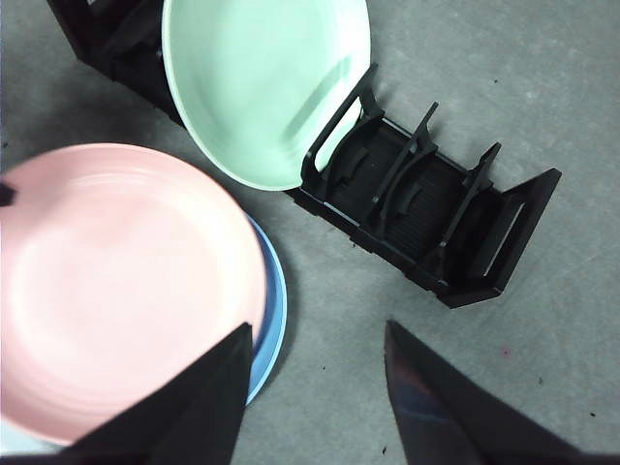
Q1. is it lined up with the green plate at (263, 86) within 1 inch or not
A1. no

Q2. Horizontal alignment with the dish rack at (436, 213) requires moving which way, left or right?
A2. right

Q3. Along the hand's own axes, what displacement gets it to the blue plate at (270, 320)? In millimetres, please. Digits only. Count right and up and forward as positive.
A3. (-37, -113, 184)

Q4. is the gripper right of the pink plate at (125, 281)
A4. yes

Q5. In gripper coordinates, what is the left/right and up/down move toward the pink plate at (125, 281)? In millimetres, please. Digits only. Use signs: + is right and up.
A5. (-140, -77)

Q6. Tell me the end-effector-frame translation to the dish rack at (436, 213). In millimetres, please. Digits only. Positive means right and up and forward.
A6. (107, -56, 268)

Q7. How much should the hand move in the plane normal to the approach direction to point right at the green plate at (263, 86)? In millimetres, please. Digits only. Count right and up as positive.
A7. (-43, 54)

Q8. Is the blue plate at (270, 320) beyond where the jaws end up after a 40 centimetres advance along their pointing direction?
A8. no

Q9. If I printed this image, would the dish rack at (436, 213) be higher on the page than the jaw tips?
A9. yes

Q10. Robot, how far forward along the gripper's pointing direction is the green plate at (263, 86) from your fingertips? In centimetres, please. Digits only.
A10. 25.6

